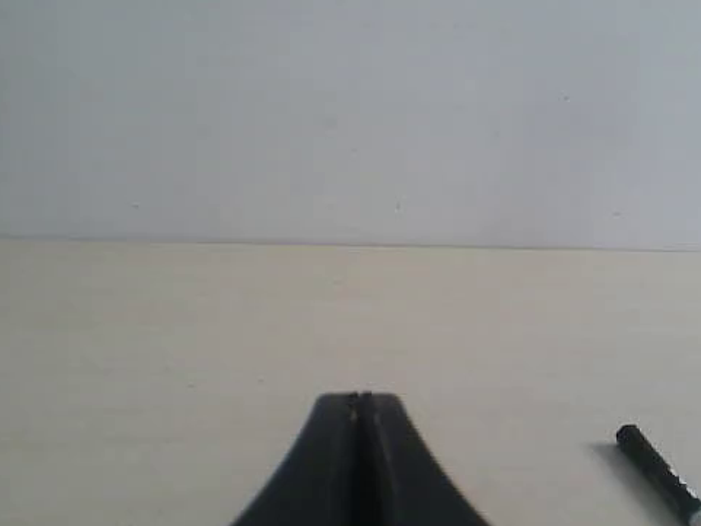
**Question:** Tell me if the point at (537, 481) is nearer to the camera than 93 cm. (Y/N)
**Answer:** Y.

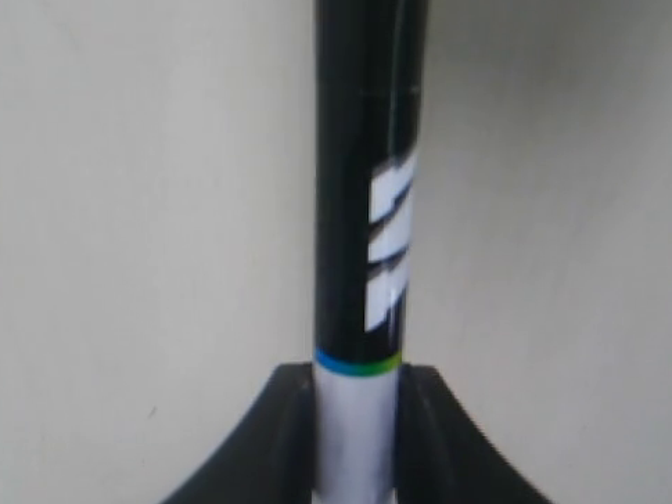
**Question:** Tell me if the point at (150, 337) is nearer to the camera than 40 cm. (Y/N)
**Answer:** Y.

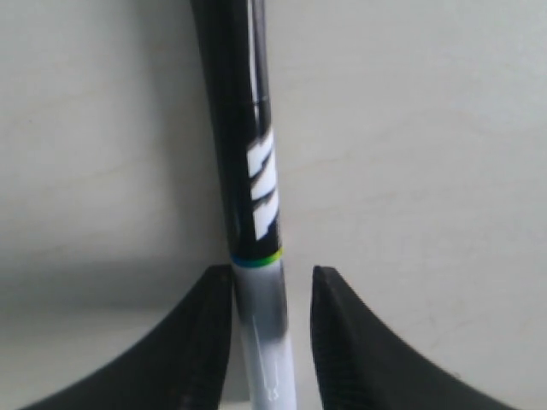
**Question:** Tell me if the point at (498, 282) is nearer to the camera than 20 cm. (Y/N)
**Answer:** Y.

